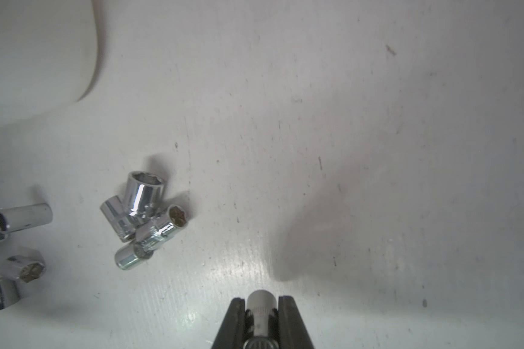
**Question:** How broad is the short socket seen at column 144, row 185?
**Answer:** Probably around 0.8 inches.

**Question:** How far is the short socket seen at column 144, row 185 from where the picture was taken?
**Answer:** About 4.4 inches.

